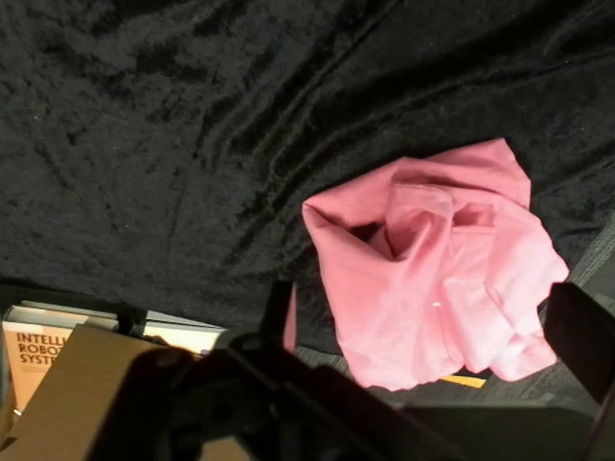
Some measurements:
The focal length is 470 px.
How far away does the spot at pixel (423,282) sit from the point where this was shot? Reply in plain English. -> The depth is 30 centimetres.
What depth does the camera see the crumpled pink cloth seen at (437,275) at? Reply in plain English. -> 31 centimetres, roughly.
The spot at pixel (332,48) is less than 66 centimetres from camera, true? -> Yes.
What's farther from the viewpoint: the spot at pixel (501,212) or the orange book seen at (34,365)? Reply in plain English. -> Probably the orange book seen at (34,365).
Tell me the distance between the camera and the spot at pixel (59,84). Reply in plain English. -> About 30 centimetres from the camera.
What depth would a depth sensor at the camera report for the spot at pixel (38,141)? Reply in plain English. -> Depth: 32 centimetres.
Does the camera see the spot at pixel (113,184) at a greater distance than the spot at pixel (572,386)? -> No.
